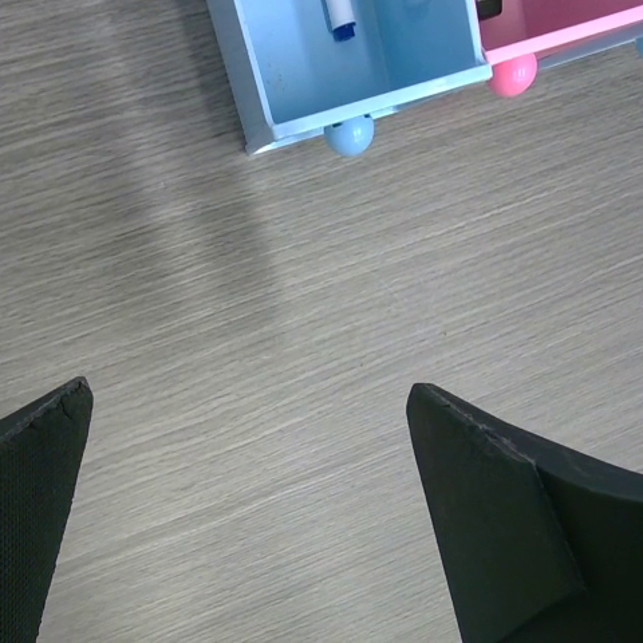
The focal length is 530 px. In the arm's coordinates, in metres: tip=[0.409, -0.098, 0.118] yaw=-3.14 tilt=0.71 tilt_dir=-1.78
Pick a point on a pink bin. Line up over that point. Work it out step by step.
Pink bin: at (531, 20)
Going straight down, the gripper lands at: (216, 323)
Gap right in the image ≈ 0.144 m
Gap up in the image ≈ 0.139 m
Image right, in the arm's axes = (cos(yaw), sin(yaw)) = (cos(-3.14), sin(-3.14)) = (-1.000, -0.002)
Image up, in the arm's axes = (-sin(yaw), cos(yaw)) = (0.002, -1.000)
Move = gap right × image right + gap up × image up = 0.144 × (-1.000, -0.002) + 0.139 × (0.002, -1.000) = (-0.144, -0.139) m
New position = tip + move = (0.409, -0.098) + (-0.144, -0.139) = (0.265, -0.237) m
Length of the move = √((-0.144)² + (-0.139)²) = 0.200 m
Already lined up (within 0.02 m)? 0.200 ≥ 0.02, so no
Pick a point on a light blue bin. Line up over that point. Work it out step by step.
Light blue bin: at (299, 81)
Going straight down, the gripper lands at: (216, 323)
Gap right in the image ≈ 0.036 m
Gap up in the image ≈ 0.108 m
Image right, in the arm's axes = (cos(yaw), sin(yaw)) = (cos(-3.14), sin(-3.14)) = (-1.000, -0.002)
Image up, in the arm's axes = (-sin(yaw), cos(yaw)) = (0.002, -1.000)
Move = gap right × image right + gap up × image up = 0.036 × (-1.000, -0.002) + 0.108 × (0.002, -1.000) = (-0.036, -0.108) m
New position = tip + move = (0.409, -0.098) + (-0.036, -0.108) = (0.373, -0.206) m
Length of the move = √((-0.036)² + (-0.108)²) = 0.114 m
Already lined up (within 0.02 m)? 0.114 ≥ 0.02, so no
